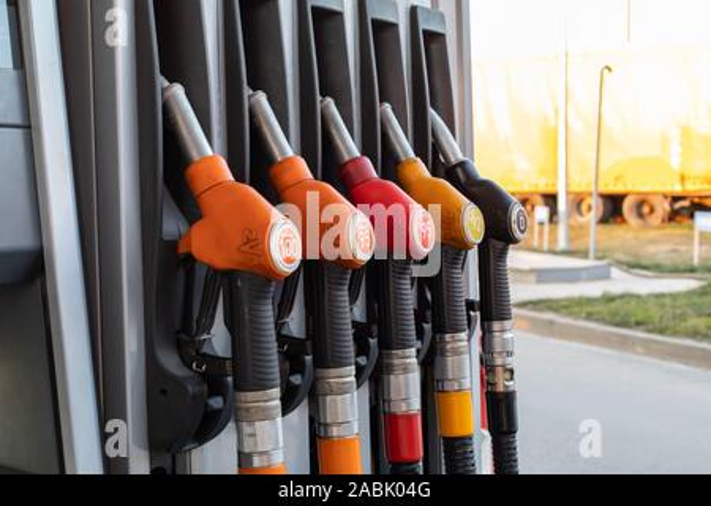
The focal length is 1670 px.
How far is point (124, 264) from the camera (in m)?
2.116
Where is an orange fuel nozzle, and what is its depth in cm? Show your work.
Pixel: (228, 207)
Opposite edges: (163, 79), (272, 279)
Span in pixels = √((272 − 163)² + (279 − 79)²) = 228 px
Actual span ≈ 28.1 cm
Depth = focal length × actual span ÷ span in pixels = 1670 × 28.1 ÷ 228 = 205.8 cm
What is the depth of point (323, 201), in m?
2.188
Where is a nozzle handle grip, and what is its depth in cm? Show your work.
Pixel: (253, 332)
Opposite edges: (245, 272), (258, 389)
Span in pixels = √((258 − 245)² + (389 − 272)²) = 118 px
Actual span ≈ 14.7 cm
Depth = focal length × actual span ÷ span in pixels = 1670 × 14.7 ÷ 118 = 208.0 cm
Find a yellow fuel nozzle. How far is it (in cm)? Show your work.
Pixel: (433, 190)
Opposite edges: (381, 106), (476, 245)
Span in pixels = √((476 − 381)² + (245 − 106)²) = 168 px
Actual span ≈ 24.5 cm
Depth = focal length × actual span ÷ span in pixels = 1670 × 24.5 ÷ 168 = 243.5 cm
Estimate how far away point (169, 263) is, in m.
2.146
